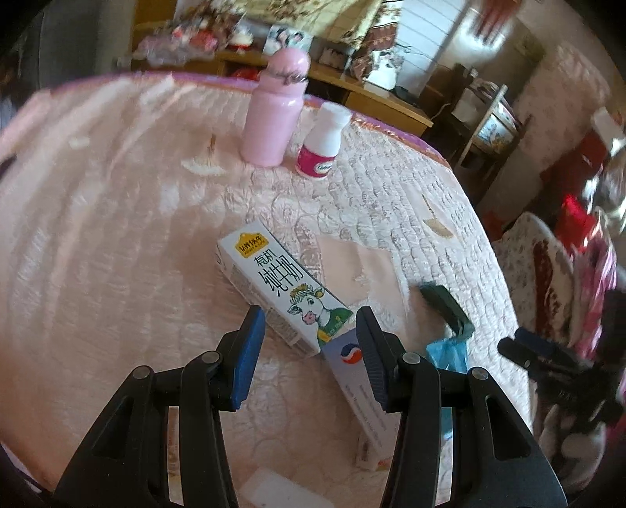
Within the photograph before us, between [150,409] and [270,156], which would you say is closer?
[150,409]

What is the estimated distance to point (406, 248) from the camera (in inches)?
12.38

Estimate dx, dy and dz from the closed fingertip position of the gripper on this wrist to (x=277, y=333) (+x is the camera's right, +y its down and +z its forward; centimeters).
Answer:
(-2.6, 2.9, 5.9)

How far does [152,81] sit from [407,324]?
728mm

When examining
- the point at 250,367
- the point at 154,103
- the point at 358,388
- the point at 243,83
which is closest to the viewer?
the point at 250,367

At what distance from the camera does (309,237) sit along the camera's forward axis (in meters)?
0.268

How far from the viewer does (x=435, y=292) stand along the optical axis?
262 millimetres

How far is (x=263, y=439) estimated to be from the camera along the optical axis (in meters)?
0.143

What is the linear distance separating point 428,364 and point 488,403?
0.028 m

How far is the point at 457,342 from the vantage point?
0.221 meters

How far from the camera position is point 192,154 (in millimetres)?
285

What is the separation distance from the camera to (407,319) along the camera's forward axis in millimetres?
248

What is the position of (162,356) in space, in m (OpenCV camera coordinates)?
(-0.116, 0.080, 0.153)

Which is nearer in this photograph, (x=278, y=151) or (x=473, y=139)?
(x=278, y=151)

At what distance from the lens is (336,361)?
0.177 m

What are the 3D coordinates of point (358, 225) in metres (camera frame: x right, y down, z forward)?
(0.062, -0.039, 0.305)

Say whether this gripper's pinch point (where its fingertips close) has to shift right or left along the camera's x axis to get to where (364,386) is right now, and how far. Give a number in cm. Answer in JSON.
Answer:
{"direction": "right", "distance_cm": 4.0}

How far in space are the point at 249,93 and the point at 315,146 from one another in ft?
1.116

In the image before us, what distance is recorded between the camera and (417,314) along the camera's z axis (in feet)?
0.841

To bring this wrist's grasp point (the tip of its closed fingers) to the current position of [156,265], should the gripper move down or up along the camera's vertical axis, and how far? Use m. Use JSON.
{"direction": "up", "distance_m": 0.025}

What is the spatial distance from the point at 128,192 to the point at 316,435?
31.8 centimetres

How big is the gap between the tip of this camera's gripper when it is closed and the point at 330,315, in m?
0.054

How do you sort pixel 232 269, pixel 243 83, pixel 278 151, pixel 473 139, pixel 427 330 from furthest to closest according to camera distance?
pixel 473 139
pixel 243 83
pixel 278 151
pixel 427 330
pixel 232 269

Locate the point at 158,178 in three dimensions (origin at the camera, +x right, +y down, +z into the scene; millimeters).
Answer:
(-188, -96, 245)

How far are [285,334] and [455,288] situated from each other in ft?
0.867

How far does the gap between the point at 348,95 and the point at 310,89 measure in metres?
0.236

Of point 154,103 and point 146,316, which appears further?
point 154,103
